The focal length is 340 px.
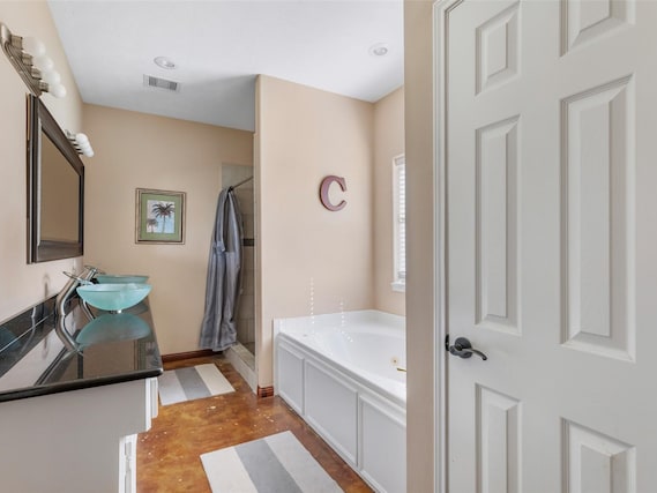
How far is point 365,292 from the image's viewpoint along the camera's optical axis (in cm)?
322

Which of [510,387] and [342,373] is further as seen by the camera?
[342,373]

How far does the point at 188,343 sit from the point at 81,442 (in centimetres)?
295

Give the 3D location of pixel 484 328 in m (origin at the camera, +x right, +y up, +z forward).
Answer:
(0.50, -0.26, 1.09)

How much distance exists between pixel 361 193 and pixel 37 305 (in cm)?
248

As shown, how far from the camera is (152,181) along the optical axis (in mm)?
3534

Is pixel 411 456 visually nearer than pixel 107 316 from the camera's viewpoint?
Yes

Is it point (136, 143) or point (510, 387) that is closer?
point (510, 387)

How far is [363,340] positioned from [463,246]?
1844 mm

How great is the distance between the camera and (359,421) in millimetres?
1801

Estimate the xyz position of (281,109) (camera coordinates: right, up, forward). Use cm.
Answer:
(-40, 115, 281)

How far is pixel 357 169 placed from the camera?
126 inches

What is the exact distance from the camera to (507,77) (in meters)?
1.04

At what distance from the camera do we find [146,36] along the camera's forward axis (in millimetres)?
2205

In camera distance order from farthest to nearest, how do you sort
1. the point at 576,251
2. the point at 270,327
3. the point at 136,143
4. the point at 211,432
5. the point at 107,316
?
the point at 136,143 > the point at 270,327 > the point at 211,432 > the point at 107,316 > the point at 576,251

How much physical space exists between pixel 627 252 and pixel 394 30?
201 cm

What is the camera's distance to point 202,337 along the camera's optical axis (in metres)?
3.65

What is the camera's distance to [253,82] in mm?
2876

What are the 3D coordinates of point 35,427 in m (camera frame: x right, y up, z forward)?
(-0.77, -0.48, 0.87)

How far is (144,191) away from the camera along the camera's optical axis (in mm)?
3483

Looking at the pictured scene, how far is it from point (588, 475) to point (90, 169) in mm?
4028

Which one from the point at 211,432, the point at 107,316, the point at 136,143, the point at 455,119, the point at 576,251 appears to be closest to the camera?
the point at 576,251

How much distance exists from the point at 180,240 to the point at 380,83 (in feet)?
8.45
